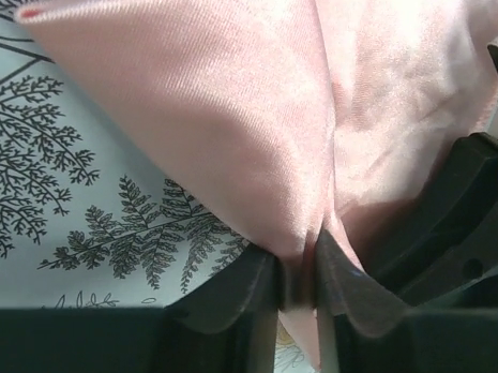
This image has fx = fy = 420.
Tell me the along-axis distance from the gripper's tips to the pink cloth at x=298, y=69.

The remaining forward travel before the fingers are even with the pink cloth at x=298, y=69 is 1.4 centimeters.

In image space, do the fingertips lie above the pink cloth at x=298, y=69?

No.

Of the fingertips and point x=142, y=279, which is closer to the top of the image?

The fingertips are nearer the top of the image than point x=142, y=279.

